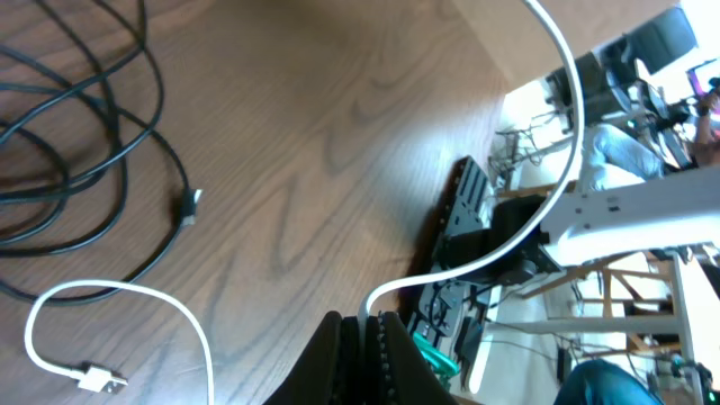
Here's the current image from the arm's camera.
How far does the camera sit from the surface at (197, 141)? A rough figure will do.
34cm
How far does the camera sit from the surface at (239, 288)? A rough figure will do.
33cm
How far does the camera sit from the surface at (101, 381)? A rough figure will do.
25cm
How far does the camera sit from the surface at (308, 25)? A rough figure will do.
48cm
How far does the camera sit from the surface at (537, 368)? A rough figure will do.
194cm
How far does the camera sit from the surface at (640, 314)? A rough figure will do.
217cm
